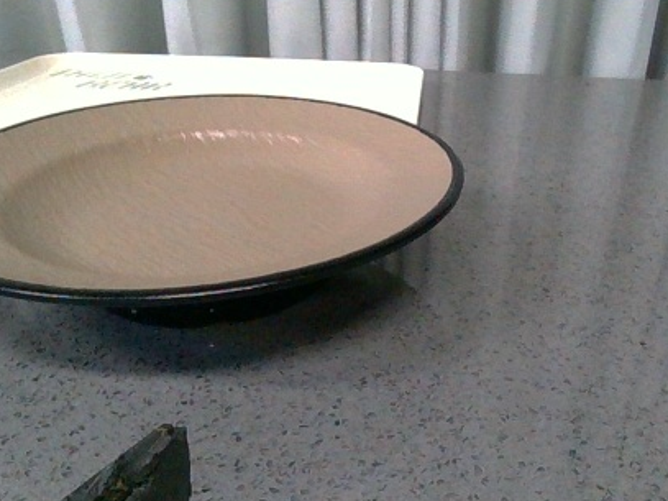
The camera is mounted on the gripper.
Which one is more in the foreground, the point at <493, 173> or the point at <529, 337>?
Options: the point at <493, 173> | the point at <529, 337>
the point at <529, 337>
farther from camera: the point at <338, 266> or the point at <137, 225>?
Options: the point at <338, 266> | the point at <137, 225>
the point at <137, 225>
The point at <197, 59> and the point at <12, 408>: which one is nearer to the camera?
Options: the point at <12, 408> | the point at <197, 59>
the point at <12, 408>
How far does the point at <416, 404> lie from the point of view of this shot?
Options: 21 cm | 38 cm
21 cm
Say how far the point at <137, 225> is from the point at <338, 266>.
Options: 3 cm | 8 cm | 14 cm | 4 cm
14 cm
I want to know how far the point at <416, 404> is from the point at <493, 173>.
Options: 24 cm | 11 cm | 2 cm | 5 cm
24 cm
If you stretched a string from the point at <197, 59> straight to the point at <12, 408>, how long would it be?
Options: 208 cm | 55 cm | 107 cm
55 cm
